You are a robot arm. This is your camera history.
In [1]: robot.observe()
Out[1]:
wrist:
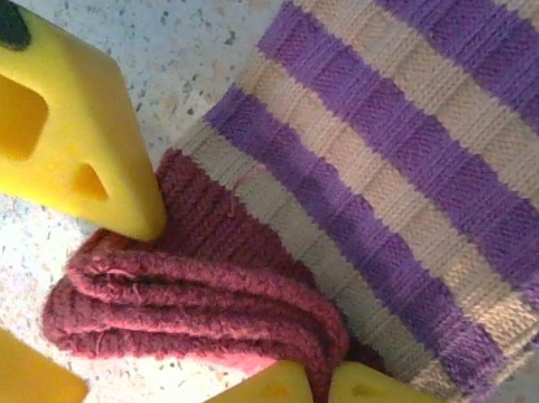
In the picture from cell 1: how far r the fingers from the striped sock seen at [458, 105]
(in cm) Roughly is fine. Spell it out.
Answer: Six centimetres
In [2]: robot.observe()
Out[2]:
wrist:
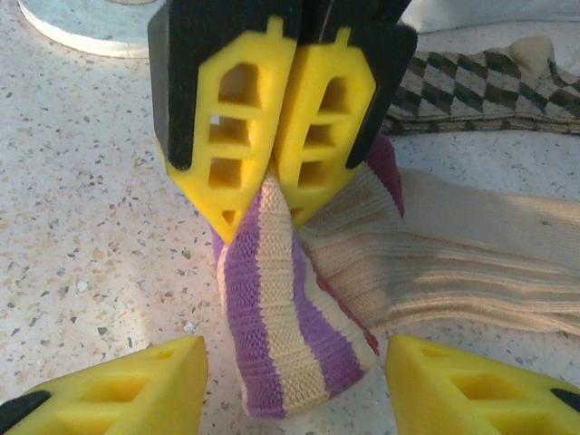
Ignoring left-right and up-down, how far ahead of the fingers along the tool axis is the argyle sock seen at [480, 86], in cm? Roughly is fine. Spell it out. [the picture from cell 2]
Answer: Twenty centimetres
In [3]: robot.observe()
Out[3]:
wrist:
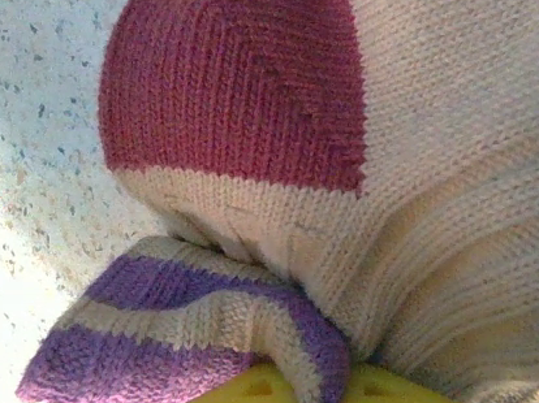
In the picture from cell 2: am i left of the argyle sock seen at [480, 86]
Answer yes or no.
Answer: Yes
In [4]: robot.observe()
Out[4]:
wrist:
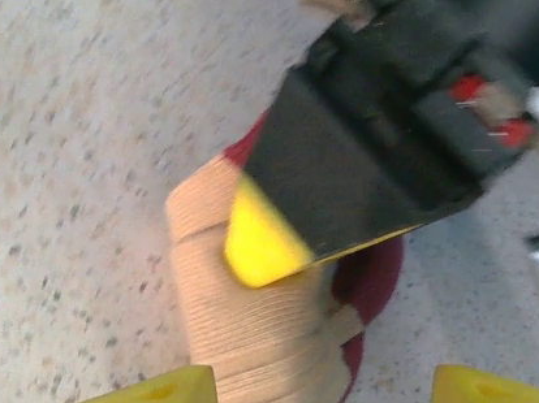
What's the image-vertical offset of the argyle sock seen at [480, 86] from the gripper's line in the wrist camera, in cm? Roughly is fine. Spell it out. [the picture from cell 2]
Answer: Up by five centimetres
